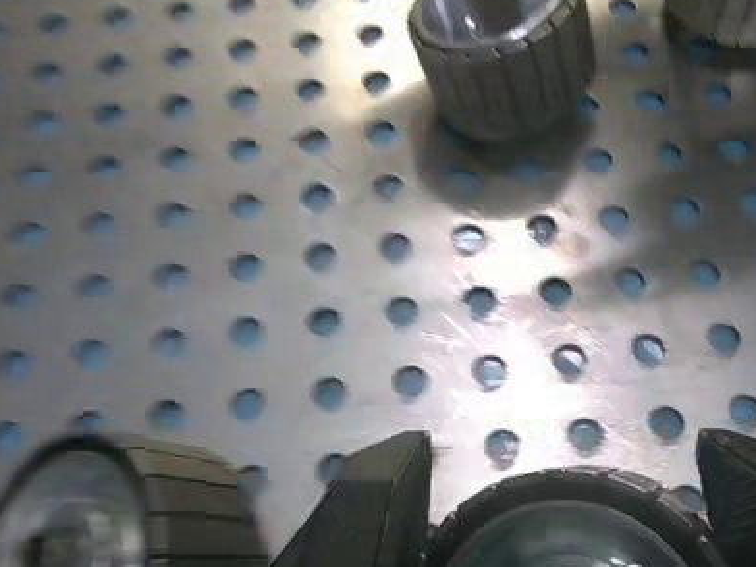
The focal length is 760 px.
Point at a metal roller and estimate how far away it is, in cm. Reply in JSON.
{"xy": [498, 26], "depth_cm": 14.7}
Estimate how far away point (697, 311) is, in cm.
14.3
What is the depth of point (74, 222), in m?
0.15
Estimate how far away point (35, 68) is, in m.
0.17
